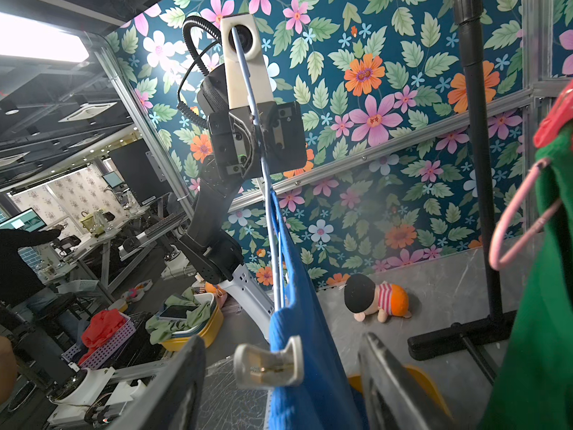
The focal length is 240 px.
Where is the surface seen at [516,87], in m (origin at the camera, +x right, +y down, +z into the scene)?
(0.589, -0.307, 0.637)

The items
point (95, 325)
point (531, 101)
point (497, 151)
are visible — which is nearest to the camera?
point (531, 101)

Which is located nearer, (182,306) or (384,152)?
(384,152)

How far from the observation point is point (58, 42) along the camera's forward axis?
488 mm

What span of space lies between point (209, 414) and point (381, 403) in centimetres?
78.8

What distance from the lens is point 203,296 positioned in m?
0.95

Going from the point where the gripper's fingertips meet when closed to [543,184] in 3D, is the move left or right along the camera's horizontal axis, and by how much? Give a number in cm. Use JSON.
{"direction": "right", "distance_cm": 16.2}

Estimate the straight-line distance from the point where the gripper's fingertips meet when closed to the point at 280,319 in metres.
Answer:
0.009

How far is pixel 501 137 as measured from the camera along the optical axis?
2.288ft

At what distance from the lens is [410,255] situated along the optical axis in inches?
34.90

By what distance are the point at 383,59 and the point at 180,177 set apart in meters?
0.69

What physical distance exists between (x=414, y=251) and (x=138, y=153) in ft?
3.48

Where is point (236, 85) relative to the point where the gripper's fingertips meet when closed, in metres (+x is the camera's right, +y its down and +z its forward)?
(-0.048, -0.173, 0.147)

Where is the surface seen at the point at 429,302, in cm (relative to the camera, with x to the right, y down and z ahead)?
(40.2, 23.1, 70.3)

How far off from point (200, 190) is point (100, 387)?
0.92 m

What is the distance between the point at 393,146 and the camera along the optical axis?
70.2 cm

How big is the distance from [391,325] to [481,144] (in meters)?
0.49

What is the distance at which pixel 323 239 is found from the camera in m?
0.89

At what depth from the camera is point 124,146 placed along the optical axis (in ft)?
2.75

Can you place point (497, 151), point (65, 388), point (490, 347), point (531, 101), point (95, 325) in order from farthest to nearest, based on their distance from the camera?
point (95, 325) → point (65, 388) → point (497, 151) → point (531, 101) → point (490, 347)

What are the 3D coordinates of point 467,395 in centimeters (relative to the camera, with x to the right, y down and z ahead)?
(36.2, 33.8, 50.9)

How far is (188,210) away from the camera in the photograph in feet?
2.75

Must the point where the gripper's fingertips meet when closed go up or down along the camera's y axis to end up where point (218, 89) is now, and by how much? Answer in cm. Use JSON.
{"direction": "up", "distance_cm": 20.2}

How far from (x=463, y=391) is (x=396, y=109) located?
0.63m

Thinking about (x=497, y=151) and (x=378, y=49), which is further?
(x=497, y=151)

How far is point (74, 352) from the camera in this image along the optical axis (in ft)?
4.24

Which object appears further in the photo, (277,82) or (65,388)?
(65,388)
